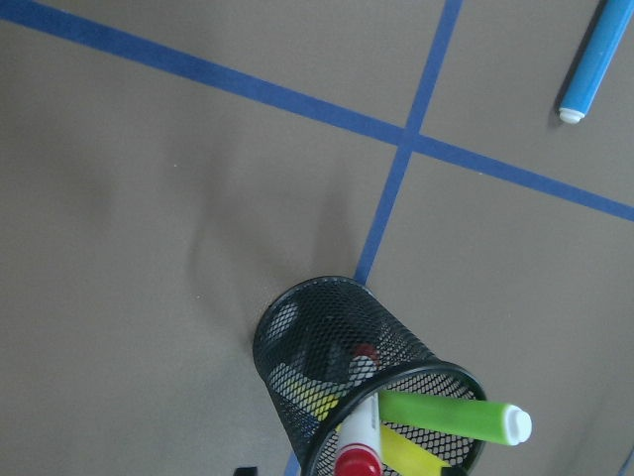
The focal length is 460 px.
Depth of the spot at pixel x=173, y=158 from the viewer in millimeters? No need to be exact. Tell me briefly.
About 214 millimeters from the camera.

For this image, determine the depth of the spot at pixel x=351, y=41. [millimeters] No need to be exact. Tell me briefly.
It's about 225 millimeters away.

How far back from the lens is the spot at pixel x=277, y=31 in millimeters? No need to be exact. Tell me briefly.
About 211 millimeters.

